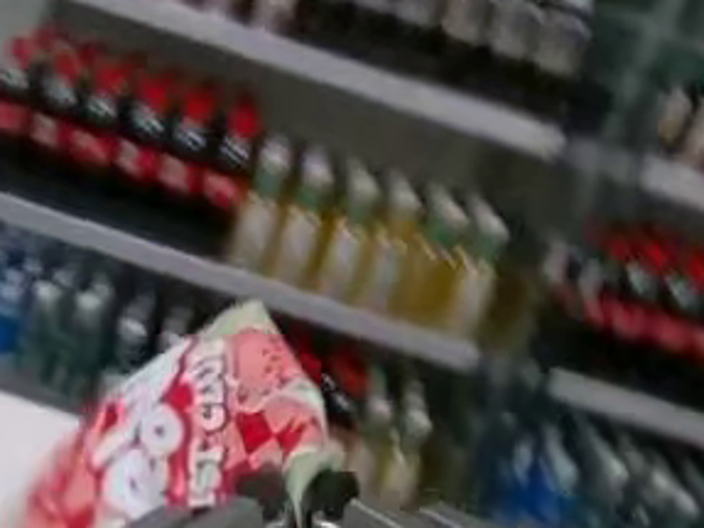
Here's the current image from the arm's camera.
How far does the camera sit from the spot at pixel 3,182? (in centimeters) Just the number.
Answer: 125.1
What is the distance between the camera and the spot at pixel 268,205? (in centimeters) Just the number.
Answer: 129.1
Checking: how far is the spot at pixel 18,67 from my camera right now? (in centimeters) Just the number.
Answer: 127.5
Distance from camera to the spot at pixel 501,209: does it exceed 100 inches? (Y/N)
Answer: N.
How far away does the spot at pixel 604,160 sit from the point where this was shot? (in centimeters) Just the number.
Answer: 121.3
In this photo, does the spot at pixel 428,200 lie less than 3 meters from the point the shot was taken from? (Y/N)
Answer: Y.
